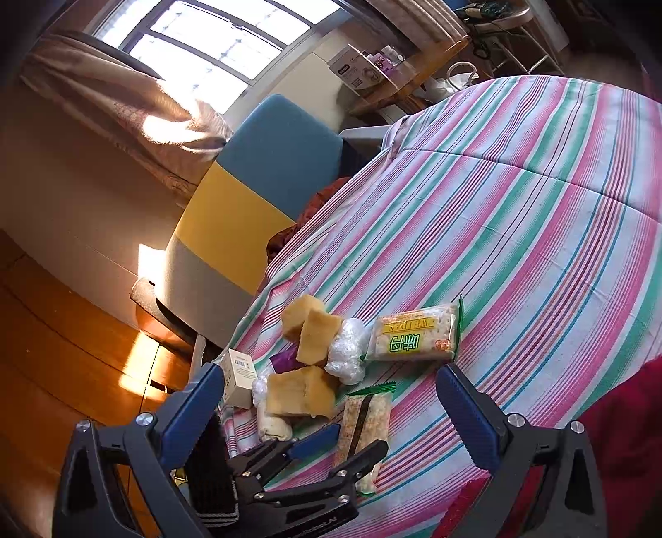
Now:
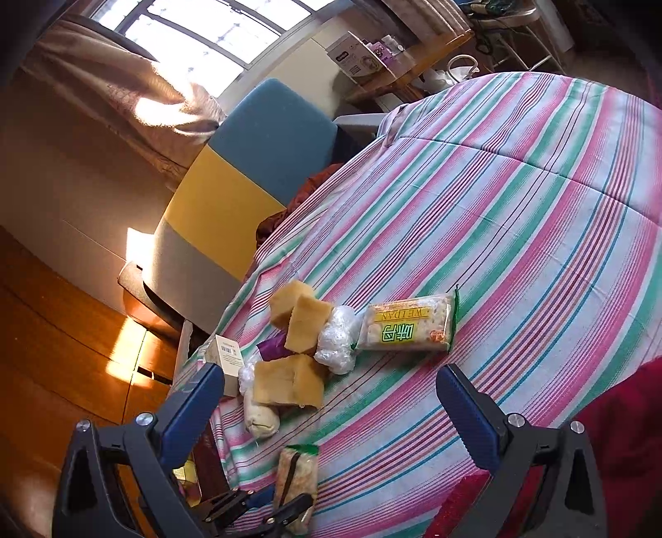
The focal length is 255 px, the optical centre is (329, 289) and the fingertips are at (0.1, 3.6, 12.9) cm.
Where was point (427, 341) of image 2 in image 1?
[432, 350]
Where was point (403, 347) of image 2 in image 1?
[409, 357]
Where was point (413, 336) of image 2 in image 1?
[419, 346]
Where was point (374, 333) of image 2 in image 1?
[382, 344]
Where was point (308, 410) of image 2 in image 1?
[319, 420]
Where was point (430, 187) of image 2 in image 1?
[434, 199]
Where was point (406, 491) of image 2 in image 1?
[413, 497]
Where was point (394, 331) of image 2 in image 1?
[401, 342]
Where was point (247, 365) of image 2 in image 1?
[260, 377]
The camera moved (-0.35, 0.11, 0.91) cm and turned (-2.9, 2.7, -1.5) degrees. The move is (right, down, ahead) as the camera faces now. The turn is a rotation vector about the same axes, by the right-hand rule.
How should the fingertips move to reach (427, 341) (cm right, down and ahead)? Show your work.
In image 1: (432, 350)
Lens distortion: too large to triangulate
Depth ~ 18.5 cm
Right of the camera ~ 7.6 cm
Down from the camera ~ 4.0 cm
Offset = (right, down, depth) - fingertips = (7.6, 4.0, 18.5) - (0.1, 3.6, 12.9) = (7.5, 0.4, 5.6) cm
Would the fingertips close on that exact spot? no
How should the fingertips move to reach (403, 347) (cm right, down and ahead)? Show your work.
In image 1: (409, 357)
Lens distortion: small
With the camera's turn undone = (409, 357) rotated by (2.9, -2.7, 1.5) degrees = (394, 344)
Shift in x = 394 - 403 = -9 px, too small to triangulate
Depth ~ 20.3 cm
Right of the camera ~ 6.1 cm
Down from the camera ~ 4.8 cm
Offset = (right, down, depth) - fingertips = (6.1, 4.8, 20.3) - (0.1, 3.6, 12.9) = (6.0, 1.2, 7.4) cm
Would the fingertips close on that exact spot? no
